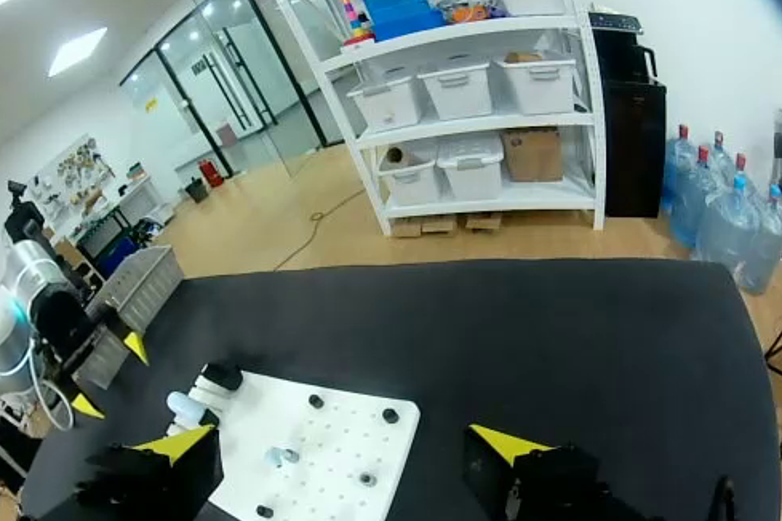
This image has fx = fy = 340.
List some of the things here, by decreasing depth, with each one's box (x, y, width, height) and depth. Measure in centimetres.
white storage bin: [377, 142, 66, 64], 153.6 cm
white storage bin: [438, 134, 66, 67], 135.0 cm
brown cardboard box: [502, 128, 61, 54], 131.2 cm
white metal shelf: [384, 173, 211, 46], 129.7 cm
white storage bin: [347, 67, 74, 64], 125.3 cm
white metal shelf: [357, 102, 238, 47], 109.9 cm
white storage bin: [419, 54, 74, 66], 108.8 cm
white storage bin: [496, 51, 80, 64], 91.0 cm
gray plastic basket: [77, 246, 107, 144], 58.7 cm

